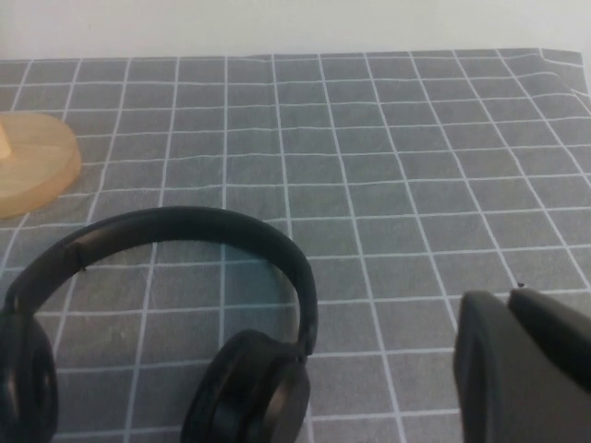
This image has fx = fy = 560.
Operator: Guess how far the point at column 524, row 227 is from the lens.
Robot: 44.8 cm
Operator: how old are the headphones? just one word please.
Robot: unknown
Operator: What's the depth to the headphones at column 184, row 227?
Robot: 42.5 cm
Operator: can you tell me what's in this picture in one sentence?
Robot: a pair of black headphones lies on a grey tiled surface with pale grout lines, with part of a round tan wooden-looking object at the left edge and a blurry dark shape at the lower right.
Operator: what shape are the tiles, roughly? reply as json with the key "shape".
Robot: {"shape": "square"}
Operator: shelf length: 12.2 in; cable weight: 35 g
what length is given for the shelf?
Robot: 12.2 in
